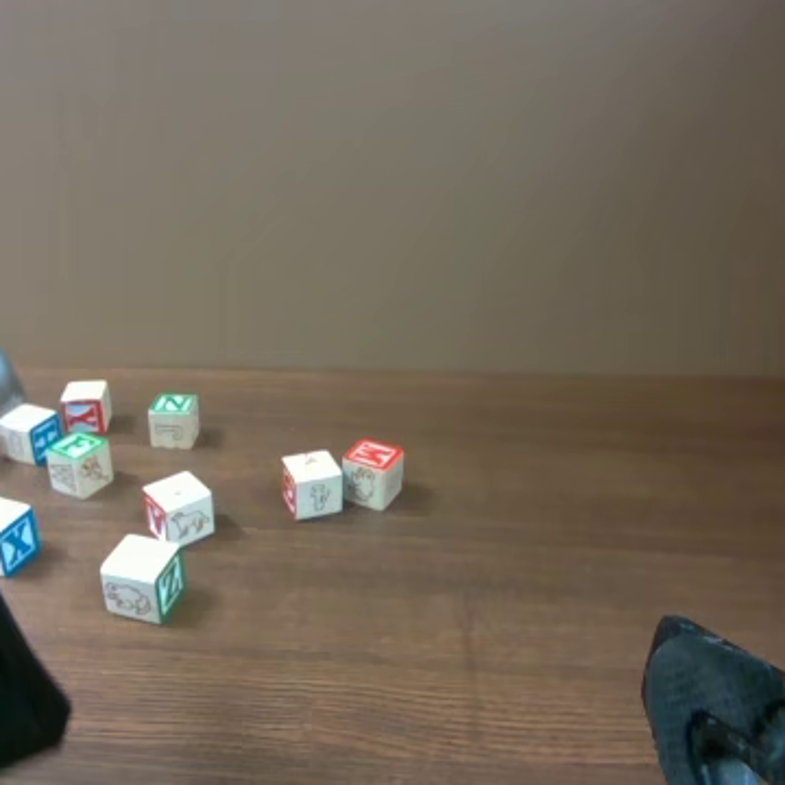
finger-to-pale cube located at <315, 480> gap	327 mm.
the ball cube located at <371, 465> L/R of the gripper	Right.
TCP to the ball cube located at <371, 465> along tool axis	304 mm.
